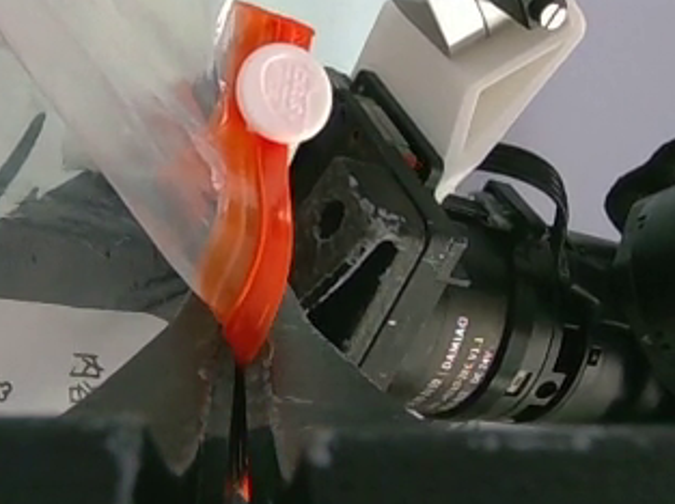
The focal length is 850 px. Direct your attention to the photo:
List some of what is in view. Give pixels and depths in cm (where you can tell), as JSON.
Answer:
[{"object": "red-orange zip strip", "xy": [249, 212]}, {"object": "white slider", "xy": [281, 93], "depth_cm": 11.1}]

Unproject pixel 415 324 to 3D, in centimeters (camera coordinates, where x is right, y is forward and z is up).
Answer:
(1.6, 18.0, -1.5)

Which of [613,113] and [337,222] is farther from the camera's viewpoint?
[613,113]

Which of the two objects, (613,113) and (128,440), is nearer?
(128,440)

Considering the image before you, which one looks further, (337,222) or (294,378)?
(337,222)

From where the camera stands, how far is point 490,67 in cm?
18.4

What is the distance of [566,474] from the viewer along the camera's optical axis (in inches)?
1.40

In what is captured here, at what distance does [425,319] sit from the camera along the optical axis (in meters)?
0.181

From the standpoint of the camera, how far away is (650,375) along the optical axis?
24.0cm

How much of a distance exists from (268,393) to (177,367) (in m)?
0.012

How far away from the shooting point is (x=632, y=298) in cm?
22.3

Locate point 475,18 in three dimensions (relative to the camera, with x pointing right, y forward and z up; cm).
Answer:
(3.0, 18.3, 5.1)

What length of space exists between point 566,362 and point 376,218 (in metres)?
0.086

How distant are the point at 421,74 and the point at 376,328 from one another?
0.205 feet

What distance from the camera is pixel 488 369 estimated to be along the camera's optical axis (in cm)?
21.9

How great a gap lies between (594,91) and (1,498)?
83.3cm

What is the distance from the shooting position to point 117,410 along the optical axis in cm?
8.3

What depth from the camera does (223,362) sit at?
0.100 meters
